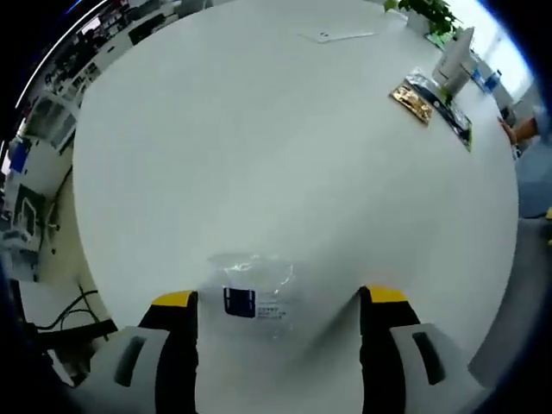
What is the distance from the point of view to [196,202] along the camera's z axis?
0.128m

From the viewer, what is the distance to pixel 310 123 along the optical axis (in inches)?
5.73

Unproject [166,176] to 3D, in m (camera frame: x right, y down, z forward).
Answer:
(-0.096, -0.026, 0.133)

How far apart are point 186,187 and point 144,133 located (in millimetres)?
100

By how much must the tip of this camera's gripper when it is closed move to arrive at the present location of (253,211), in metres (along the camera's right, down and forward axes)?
(-0.015, -0.047, 0.002)

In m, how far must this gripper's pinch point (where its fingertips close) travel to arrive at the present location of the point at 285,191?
0.062

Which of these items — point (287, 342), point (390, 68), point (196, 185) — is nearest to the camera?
point (287, 342)

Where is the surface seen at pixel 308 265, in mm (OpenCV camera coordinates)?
(20, 39, 117)

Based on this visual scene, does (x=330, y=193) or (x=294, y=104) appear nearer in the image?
(x=330, y=193)

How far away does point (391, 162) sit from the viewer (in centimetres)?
13.7

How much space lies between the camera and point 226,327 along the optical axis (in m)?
0.106

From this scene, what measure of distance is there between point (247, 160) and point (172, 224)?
77mm

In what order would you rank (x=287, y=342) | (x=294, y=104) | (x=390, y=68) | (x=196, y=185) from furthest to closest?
(x=390, y=68) > (x=294, y=104) > (x=196, y=185) > (x=287, y=342)

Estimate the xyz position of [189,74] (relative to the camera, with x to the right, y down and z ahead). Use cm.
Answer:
(-11.8, -17.3, 17.1)

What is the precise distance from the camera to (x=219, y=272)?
116 millimetres

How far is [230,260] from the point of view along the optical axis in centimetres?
11.8

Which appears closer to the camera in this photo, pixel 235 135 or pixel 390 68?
pixel 235 135

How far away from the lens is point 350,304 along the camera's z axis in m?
0.110

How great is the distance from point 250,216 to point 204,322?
3.40 inches

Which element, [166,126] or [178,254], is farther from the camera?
[166,126]

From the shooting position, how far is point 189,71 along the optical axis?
174 millimetres

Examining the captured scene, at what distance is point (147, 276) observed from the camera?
11.2cm

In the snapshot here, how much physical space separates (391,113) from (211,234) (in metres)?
0.211

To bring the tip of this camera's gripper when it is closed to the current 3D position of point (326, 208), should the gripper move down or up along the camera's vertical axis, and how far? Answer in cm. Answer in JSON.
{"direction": "up", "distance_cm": 4.9}

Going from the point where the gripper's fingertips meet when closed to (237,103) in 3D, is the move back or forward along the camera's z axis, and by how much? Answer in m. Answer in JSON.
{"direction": "forward", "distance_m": 0.028}

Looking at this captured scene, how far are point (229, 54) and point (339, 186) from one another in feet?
0.758

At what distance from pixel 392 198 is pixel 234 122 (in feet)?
0.493
